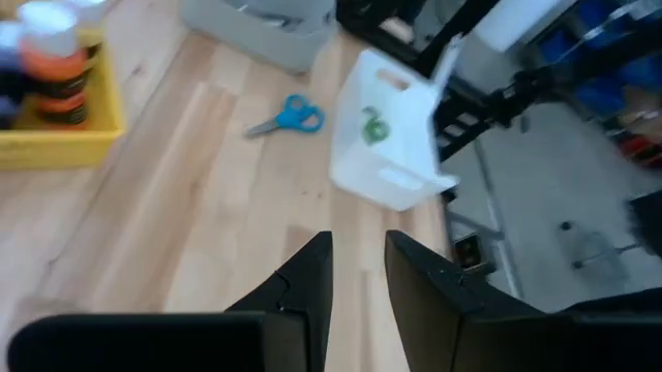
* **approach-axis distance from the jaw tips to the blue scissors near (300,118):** 0.338 m.
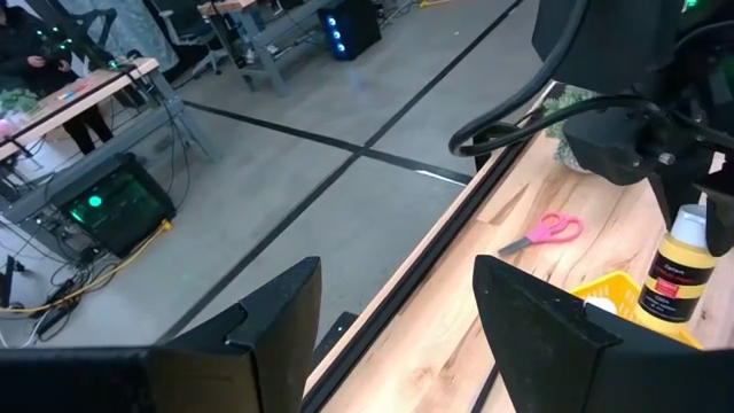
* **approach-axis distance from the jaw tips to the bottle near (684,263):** 0.134 m.
